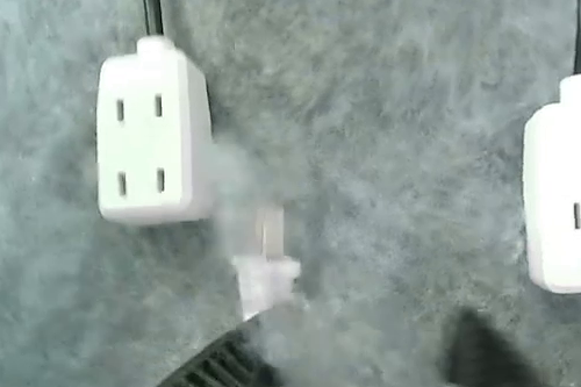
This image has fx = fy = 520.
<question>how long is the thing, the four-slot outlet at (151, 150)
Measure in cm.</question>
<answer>5.9 cm.</answer>
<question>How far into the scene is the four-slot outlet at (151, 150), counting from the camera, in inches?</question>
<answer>I'd estimate 6.0 in.</answer>
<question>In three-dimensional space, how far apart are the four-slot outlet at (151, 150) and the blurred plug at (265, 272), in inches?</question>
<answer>The distance is about 1.9 in.</answer>
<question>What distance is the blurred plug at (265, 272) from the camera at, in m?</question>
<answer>Approximately 0.164 m.</answer>
